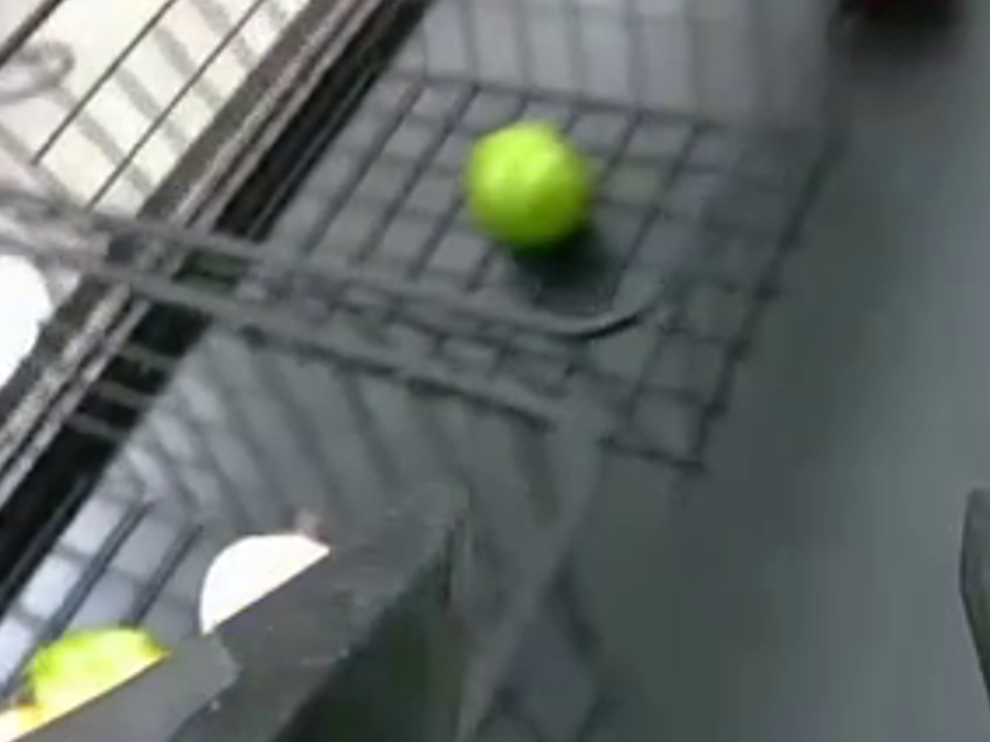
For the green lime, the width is 5cm.
